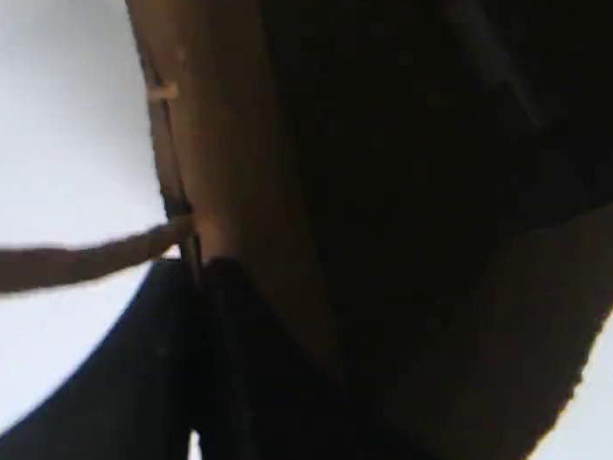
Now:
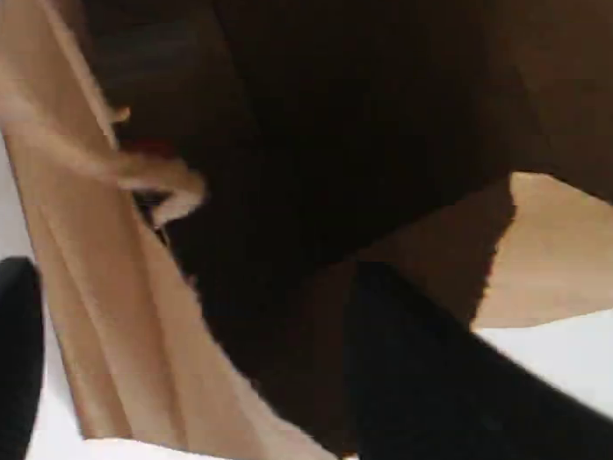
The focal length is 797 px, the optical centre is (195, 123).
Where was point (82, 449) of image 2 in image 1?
hidden
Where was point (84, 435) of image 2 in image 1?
hidden
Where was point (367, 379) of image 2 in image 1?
on the gripper
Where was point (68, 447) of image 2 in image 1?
hidden
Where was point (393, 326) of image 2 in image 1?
on the gripper
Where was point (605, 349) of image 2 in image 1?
out of view
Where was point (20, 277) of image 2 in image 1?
on the gripper
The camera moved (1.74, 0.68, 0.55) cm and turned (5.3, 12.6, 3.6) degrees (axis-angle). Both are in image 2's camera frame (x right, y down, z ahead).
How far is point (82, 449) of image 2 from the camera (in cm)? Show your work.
Same point in image 1: hidden, so can't triangulate
Depth by eye ≈ 37.5 cm
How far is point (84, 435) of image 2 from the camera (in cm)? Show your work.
Same point in image 1: hidden, so can't triangulate
Depth by eye ≈ 37.5 cm
